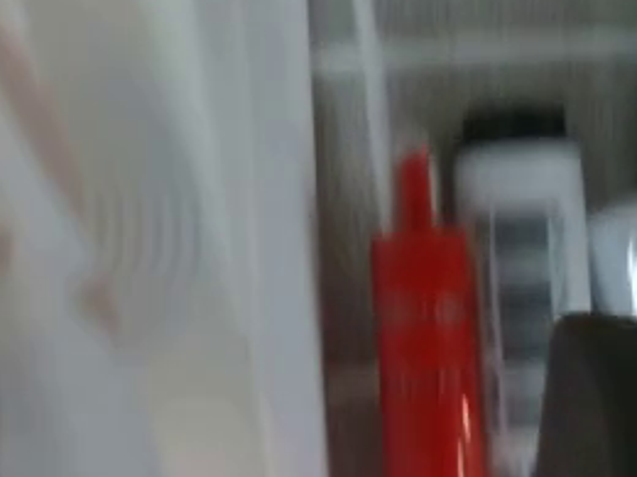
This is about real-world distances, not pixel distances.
Question: Measure how far pixel column 40, row 243 and pixel column 407, row 147 are from each other. A rough figure will do. Tell me briefly.
Answer: Roughly 73 millimetres in a straight line.

Question: How much distance separates the camera from the red marker? A rough figure will do. Tell me briefly. (Use not visible if it's out of view.)
Answer: Looks like 178 millimetres.

Question: Quick one: depth of pixel column 405, row 150? A rough figure will do. Tell me briefly.
Answer: Estimated at 193 millimetres.

